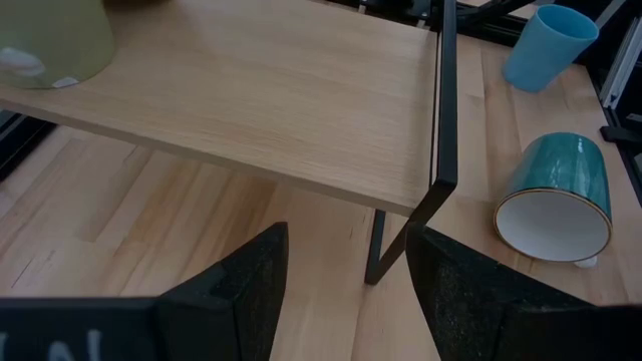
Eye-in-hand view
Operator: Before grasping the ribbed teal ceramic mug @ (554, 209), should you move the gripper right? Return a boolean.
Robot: true
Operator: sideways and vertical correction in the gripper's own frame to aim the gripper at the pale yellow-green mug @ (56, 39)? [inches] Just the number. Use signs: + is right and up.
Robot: [-6.6, 2.8]
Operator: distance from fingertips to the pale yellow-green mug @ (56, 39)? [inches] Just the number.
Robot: 8.3
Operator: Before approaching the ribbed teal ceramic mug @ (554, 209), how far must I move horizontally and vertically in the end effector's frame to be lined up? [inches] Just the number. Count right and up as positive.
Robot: [8.2, -2.8]
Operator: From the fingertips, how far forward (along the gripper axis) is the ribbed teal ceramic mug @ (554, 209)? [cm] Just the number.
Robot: 18.5
